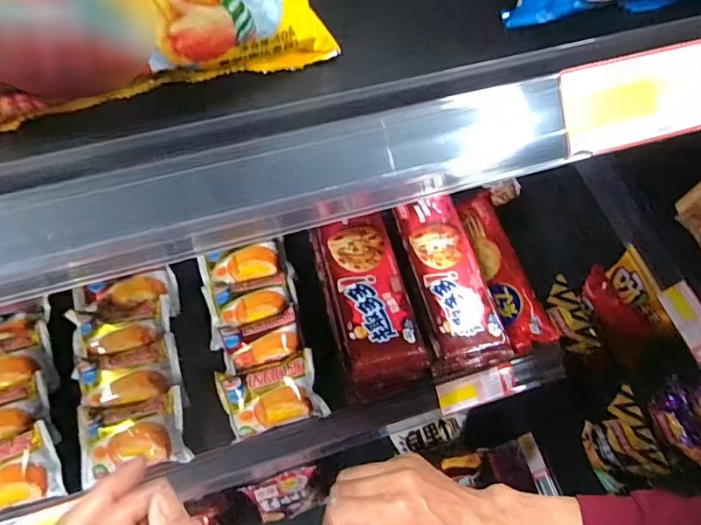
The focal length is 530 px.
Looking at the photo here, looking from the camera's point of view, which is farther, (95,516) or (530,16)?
(95,516)

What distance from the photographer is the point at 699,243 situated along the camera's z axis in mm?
597

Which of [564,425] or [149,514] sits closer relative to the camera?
[149,514]

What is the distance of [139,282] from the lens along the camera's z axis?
644 millimetres

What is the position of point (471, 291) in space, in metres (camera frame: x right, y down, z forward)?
(0.123, 0.030, 0.523)

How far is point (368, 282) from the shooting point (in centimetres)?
51.1

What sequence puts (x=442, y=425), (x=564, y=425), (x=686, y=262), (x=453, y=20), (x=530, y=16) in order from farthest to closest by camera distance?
(x=564, y=425)
(x=442, y=425)
(x=686, y=262)
(x=453, y=20)
(x=530, y=16)

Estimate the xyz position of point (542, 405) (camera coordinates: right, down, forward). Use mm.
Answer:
(419, 314, 1104)

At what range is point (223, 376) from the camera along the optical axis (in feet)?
1.833

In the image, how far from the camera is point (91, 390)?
1.886 ft

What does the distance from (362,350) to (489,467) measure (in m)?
0.921

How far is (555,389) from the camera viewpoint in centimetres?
108.7

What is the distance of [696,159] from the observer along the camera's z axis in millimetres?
589

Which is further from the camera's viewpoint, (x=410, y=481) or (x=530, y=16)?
(x=410, y=481)

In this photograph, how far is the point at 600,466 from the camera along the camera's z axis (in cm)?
94.9

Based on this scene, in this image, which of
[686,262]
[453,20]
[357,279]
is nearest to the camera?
[453,20]

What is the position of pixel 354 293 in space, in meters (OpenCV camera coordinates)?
(0.005, 0.031, 0.504)

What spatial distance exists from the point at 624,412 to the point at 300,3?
92.4 cm

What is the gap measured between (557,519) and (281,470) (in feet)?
2.190

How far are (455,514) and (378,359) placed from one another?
150mm

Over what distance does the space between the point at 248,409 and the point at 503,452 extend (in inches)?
34.50

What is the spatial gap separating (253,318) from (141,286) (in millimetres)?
142

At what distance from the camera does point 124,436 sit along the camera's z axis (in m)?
0.542
